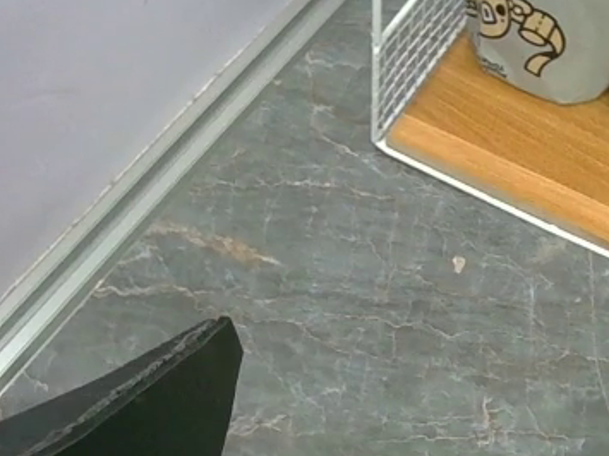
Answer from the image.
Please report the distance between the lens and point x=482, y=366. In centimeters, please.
35.2 cm
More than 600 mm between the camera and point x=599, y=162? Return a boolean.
False
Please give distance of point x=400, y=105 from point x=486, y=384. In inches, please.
6.6 in
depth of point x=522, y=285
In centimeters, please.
37.2 cm
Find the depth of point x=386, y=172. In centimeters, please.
41.5 cm
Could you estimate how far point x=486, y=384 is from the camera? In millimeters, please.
347 mm
